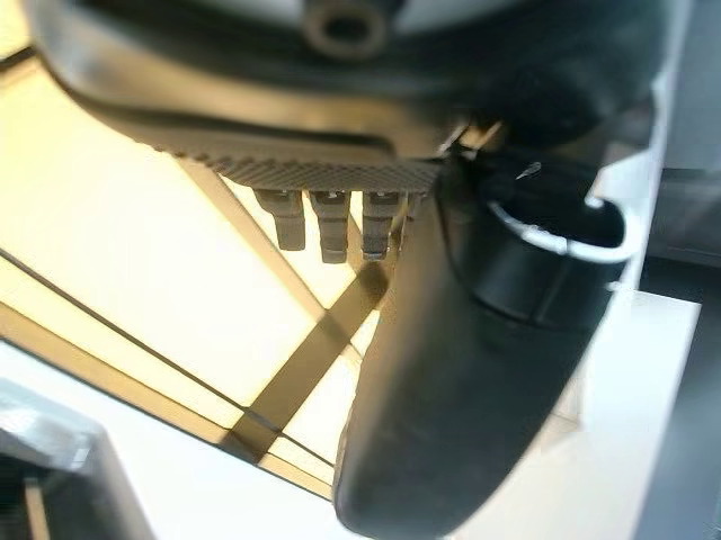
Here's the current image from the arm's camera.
Operator: Which is nearer to the camera, would you say: the surface at (615, 251) or the surface at (377, 336)?
A. the surface at (615, 251)
B. the surface at (377, 336)
Robot: A
Operator: What is the distance between the surface at (484, 470) and the surface at (374, 343), measured point to point?
A. 1.0 in
B. 1.5 in
Robot: B
Operator: i need the depth for the surface at (318, 161)
A. 3.7 in
B. 2.6 in
Robot: B
Operator: What distance separates the surface at (501, 440) from the surface at (318, 161)?
A. 5.2 in
B. 0.7 in
C. 2.6 in
D. 1.3 in
Robot: C
Operator: Which is nearer in depth, the surface at (243, 72) or the surface at (501, 440)?
A. the surface at (243, 72)
B. the surface at (501, 440)
Robot: A
